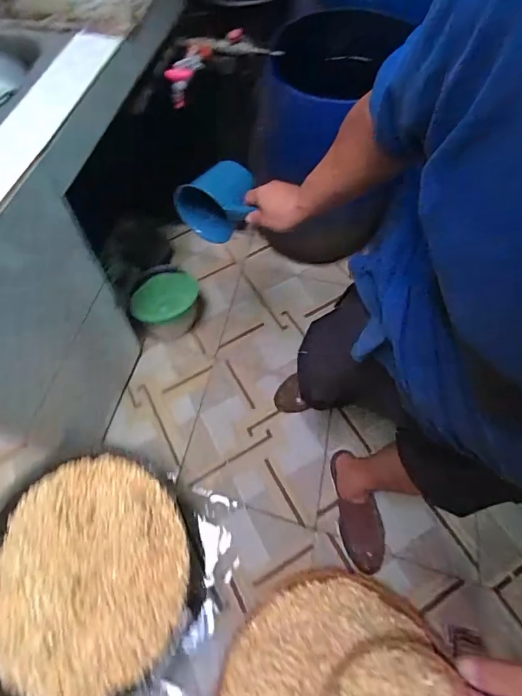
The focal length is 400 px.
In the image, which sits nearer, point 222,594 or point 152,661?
point 152,661

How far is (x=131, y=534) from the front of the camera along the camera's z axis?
38.75 inches

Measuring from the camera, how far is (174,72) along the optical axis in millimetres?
858

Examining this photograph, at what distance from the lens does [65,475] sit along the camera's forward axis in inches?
39.31

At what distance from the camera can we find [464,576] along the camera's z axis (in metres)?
1.23

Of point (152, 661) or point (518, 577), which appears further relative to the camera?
point (518, 577)

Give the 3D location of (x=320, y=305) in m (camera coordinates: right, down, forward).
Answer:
(0.190, -0.177, 1.467)

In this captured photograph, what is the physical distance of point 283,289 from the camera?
4.878ft

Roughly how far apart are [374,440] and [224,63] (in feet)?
3.74

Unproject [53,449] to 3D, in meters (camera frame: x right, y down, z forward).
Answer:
(-0.554, 0.248, 1.058)

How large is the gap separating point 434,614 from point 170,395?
0.84m

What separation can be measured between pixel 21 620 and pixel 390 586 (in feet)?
2.75

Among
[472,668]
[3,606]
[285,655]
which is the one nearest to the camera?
[472,668]

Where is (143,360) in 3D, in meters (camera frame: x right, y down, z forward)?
(-0.409, 0.021, 1.338)

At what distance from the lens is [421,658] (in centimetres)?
106.5

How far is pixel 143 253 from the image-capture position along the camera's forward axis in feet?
5.08

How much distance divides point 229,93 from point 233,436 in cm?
102.2

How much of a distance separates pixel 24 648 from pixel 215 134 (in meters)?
1.35

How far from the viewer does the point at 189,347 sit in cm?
139.9

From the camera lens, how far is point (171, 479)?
1260mm

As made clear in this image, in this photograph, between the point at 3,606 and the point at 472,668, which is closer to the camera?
the point at 472,668

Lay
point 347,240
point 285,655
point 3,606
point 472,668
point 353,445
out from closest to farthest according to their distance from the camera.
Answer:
point 472,668, point 3,606, point 285,655, point 353,445, point 347,240

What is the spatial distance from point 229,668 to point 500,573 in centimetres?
70.2
